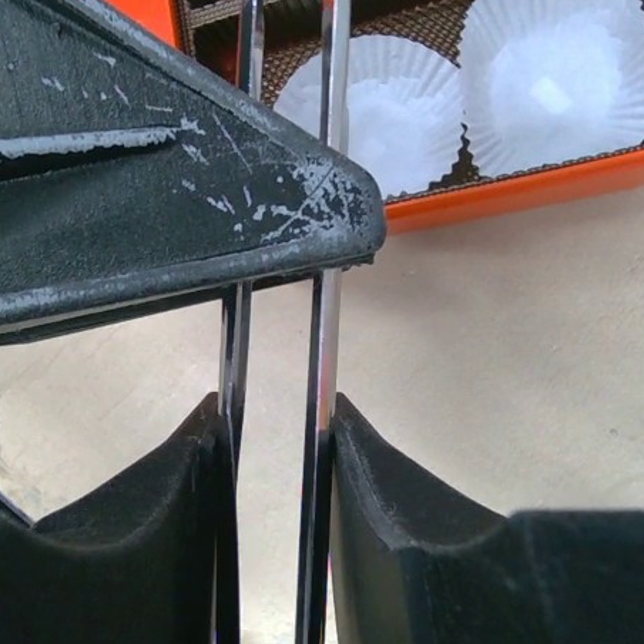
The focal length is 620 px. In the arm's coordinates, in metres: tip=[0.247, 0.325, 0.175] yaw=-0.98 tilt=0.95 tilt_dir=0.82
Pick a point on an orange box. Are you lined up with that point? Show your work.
Orange box: at (550, 188)
Spot straight below the gripper: (382, 375)
Gap right in the image ≈ 0.073 m
Gap up in the image ≈ 0.075 m
Image right, in the arm's axes = (cos(yaw), sin(yaw)) = (cos(-0.98), sin(-0.98)) = (0.557, -0.830)
Image up, in the arm's axes = (-sin(yaw), cos(yaw)) = (0.830, 0.557)
Move = gap right × image right + gap up × image up = 0.073 × (0.557, -0.830) + 0.075 × (0.830, 0.557) = (0.103, -0.019) m
Target = tip + move = (0.247, 0.325) + (0.103, -0.019) = (0.350, 0.306) m
Length of the move = √(0.103² + (-0.019)²) = 0.105 m
Lined up (within 0.02 m)? 0.105 ≥ 0.02, so no
